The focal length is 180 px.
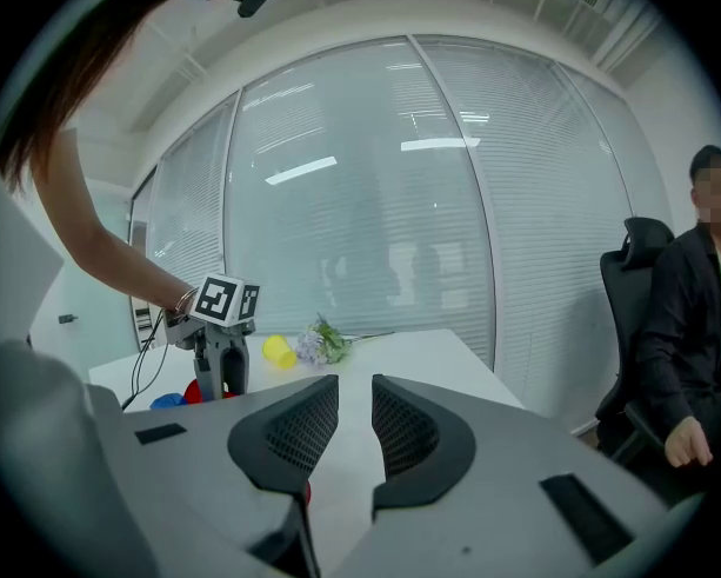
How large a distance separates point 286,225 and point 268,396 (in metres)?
0.689

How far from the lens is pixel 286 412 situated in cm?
6.1

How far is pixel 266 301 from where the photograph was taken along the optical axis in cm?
68.4

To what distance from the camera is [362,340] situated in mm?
535

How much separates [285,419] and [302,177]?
2.517ft

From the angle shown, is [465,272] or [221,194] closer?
[465,272]

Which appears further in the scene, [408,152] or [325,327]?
[408,152]

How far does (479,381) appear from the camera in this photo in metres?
0.248

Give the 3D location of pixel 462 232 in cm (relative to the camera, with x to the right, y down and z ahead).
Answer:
(33.9, -18.6, 52.7)

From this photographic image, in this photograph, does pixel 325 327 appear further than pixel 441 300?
No

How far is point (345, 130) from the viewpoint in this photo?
567 mm

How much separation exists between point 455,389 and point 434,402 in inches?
9.50

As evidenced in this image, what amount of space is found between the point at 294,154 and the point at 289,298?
1.967 feet

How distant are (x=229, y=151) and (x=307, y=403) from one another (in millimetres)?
1208

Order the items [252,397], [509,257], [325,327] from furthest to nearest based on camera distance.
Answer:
[509,257], [325,327], [252,397]

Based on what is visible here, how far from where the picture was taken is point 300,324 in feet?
2.170

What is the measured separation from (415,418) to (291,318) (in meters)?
0.673

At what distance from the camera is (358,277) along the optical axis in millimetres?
605

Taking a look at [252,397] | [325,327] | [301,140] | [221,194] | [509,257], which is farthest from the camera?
[221,194]

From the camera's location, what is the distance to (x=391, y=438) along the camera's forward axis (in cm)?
8.0

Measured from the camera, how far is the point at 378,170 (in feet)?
1.840

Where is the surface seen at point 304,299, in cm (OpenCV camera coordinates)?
(-21.2, 4.0, 65.0)

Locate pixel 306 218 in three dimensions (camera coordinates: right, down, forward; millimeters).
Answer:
(-202, -264, 623)
